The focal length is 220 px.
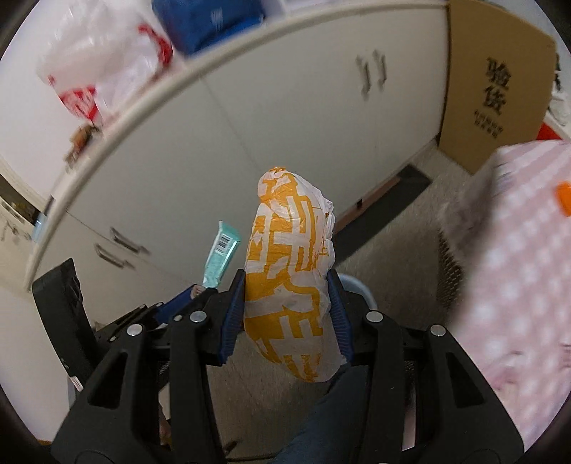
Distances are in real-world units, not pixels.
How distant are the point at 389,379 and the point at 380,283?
0.815 metres

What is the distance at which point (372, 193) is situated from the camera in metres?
0.917

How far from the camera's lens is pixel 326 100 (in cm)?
45.5

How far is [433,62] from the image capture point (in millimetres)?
507

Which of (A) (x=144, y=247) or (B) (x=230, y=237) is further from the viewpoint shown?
(A) (x=144, y=247)

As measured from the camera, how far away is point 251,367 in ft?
2.455

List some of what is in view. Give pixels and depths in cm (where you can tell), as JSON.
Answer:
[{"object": "pink checked tablecloth", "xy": [517, 268]}, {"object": "bin", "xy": [357, 285], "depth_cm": 53.3}]

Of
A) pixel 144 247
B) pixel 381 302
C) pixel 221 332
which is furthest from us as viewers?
pixel 381 302

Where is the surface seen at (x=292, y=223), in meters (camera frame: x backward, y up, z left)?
(-0.115, -0.002, -0.003)

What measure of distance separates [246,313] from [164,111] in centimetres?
35.4

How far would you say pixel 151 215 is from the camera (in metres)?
0.423

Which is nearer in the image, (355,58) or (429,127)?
(355,58)

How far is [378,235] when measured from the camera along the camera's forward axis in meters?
0.861

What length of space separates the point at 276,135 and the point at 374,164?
45.1 centimetres

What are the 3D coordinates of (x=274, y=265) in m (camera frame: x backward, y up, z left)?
(-0.110, -0.023, 0.006)

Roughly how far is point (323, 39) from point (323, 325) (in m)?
0.491

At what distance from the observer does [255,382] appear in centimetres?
71.0

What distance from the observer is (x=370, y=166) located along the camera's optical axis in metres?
0.751
